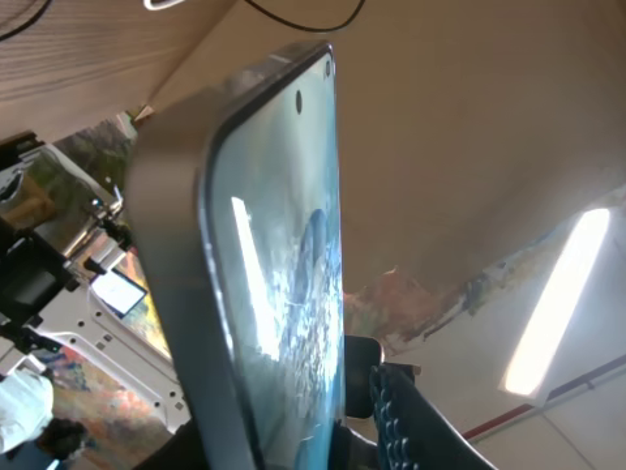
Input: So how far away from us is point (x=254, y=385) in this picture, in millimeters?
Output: 60 mm
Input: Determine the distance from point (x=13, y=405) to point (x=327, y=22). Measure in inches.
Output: 85.2 in
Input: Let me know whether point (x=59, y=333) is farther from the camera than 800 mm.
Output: No
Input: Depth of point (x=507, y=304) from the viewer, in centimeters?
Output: 281.8 cm
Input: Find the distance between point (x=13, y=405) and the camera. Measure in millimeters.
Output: 1951 mm
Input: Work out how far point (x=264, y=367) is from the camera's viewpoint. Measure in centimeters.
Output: 6.4 cm
